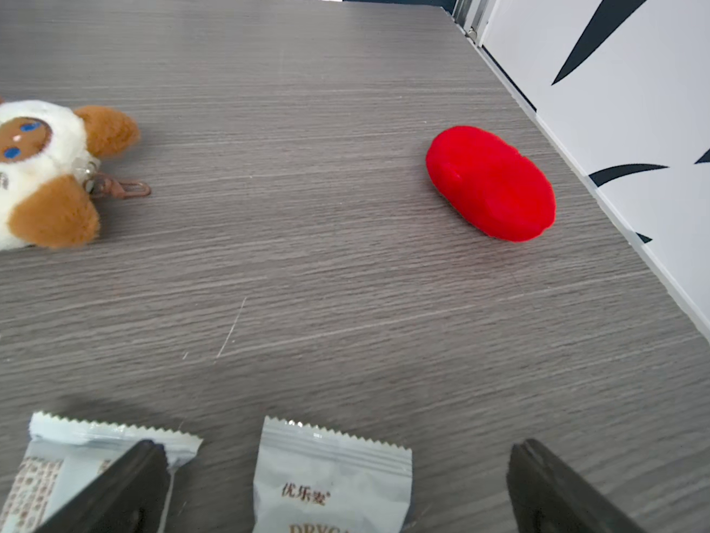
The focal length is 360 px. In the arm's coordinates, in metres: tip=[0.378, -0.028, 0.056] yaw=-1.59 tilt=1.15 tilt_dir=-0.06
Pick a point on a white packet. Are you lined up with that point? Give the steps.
White packet: pixel (330, 506)
Spot straight below the gripper: (340, 482)
Error right in the image ~ -0.003 m
Error up in the image ~ -0.006 m
Image right, in the arm's axes = (cos(yaw), sin(yaw)) = (cos(-1.59), sin(-1.59)) = (-0.019, -1.000)
Image up, in the arm's axes = (-sin(yaw), cos(yaw)) = (1.000, -0.019)
Move = error right * image right + error up * image up = -0.003 * (-0.019, -1.000) + (-0.006) * (1.000, -0.019) = (-0.006, 0.003) m
New position = tip + move = (0.378, -0.028) + (-0.006, 0.003) = (0.372, -0.025) m
Length of the move = sqrt((-0.006)**2 + 0.003**2) = 0.007 m
Lined up (within 0.02 m)? 0.007 < 0.02, so yes
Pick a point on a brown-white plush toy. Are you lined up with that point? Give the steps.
Brown-white plush toy: pixel (2, 175)
Spot straight below the gripper: (340, 482)
Error right in the image ~ -0.142 m
Error up in the image ~ 0.091 m
Image right, in the arm's axes = (cos(yaw), sin(yaw)) = (cos(-1.59), sin(-1.59)) = (-0.019, -1.000)
Image up, in the arm's axes = (-sin(yaw), cos(yaw)) = (1.000, -0.019)
Move = error right * image right + error up * image up = -0.142 * (-0.019, -1.000) + 0.091 * (1.000, -0.019) = (0.094, 0.140) m
New position = tip + move = (0.378, -0.028) + (0.094, 0.140) = (0.472, 0.112) m
Length of the move = sqrt(0.094**2 + 0.140**2) = 0.169 m
Lined up (within 0.02 m)? 0.169 >= 0.02, so no
